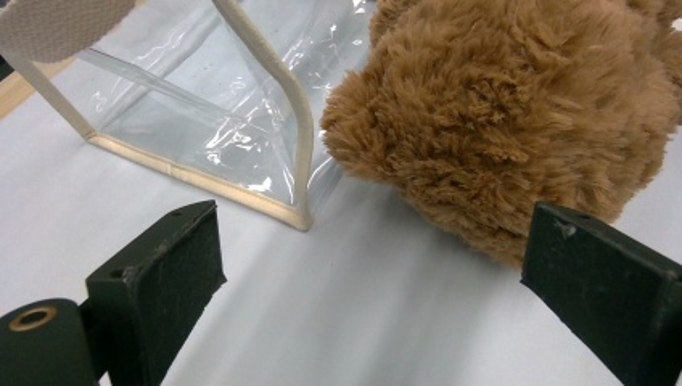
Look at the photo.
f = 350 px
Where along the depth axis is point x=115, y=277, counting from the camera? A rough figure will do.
6 cm
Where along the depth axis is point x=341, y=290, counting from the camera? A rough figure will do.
20 cm
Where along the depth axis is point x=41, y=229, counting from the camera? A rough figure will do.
24 cm
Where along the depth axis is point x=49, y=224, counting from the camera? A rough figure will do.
25 cm
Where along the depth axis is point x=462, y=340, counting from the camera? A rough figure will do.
18 cm
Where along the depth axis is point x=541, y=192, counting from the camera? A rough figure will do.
13 cm
